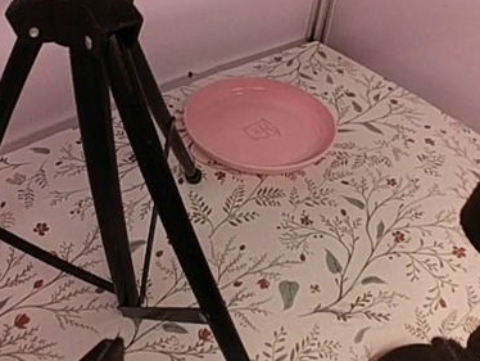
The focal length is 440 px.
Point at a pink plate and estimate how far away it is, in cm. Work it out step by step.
Pixel: (252, 123)
Edge pixels: (186, 125), (335, 125)
Span in the image = 335 − 186 = 149 px
Real span ≈ 19.5 cm
Distance from the camera = focal length × real span / span in the image = 440 × 19.5 / 149 = 57.6 cm
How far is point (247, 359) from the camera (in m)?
0.23
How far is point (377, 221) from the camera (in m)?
0.48
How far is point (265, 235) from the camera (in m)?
0.45
